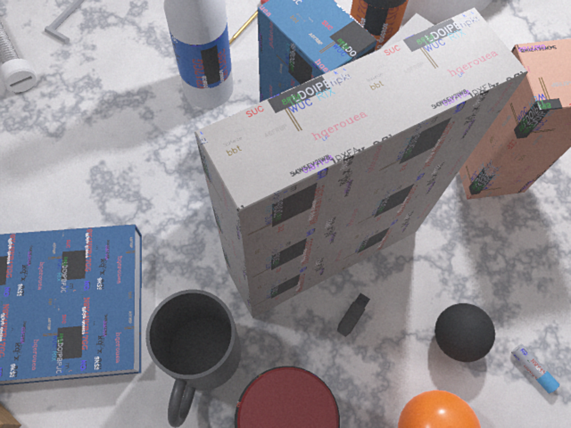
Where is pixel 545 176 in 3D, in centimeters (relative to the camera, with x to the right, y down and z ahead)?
(29.8, -4.2, 64.3)

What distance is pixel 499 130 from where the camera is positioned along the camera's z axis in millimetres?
534

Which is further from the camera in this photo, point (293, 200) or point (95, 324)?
point (95, 324)

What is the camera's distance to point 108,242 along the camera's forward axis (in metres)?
0.565

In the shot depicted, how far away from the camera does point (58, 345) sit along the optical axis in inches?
20.67

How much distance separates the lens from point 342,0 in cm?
73.2

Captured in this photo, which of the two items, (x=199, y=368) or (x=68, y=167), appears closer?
(x=199, y=368)

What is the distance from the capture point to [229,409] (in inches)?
21.22

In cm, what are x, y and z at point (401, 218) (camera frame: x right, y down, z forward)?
(10.8, 0.4, 52.0)

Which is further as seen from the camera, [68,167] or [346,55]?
[68,167]

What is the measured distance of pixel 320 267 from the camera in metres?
0.529

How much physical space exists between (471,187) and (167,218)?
0.333 meters

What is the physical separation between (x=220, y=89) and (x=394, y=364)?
1.159 feet

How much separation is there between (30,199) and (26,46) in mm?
208

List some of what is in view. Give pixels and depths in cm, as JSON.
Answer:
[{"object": "USB stick", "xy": [352, 315], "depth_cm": 56.9}, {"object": "ball", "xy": [465, 333], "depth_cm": 51.8}]

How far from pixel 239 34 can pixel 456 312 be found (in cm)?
41.7

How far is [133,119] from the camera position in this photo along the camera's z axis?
25.85 inches

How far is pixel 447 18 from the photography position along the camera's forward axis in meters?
0.714
